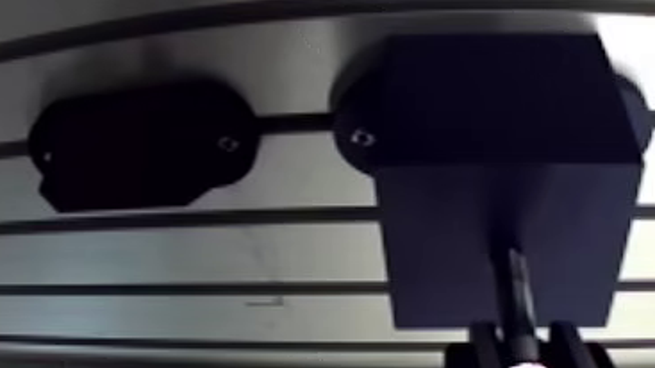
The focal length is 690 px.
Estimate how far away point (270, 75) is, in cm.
24.3
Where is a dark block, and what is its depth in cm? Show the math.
Location: (498, 158)
Edge pixels: (376, 182), (638, 179)
Span in pixels = √((638 - 376)² + (182 - 179)²) = 262 px
Physical span ≈ 7.2 cm
Depth = focal length · physical span / span in pixels = 690 · 7.2 / 262 = 19.0 cm
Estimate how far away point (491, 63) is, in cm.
21.1
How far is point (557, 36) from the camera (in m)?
0.22
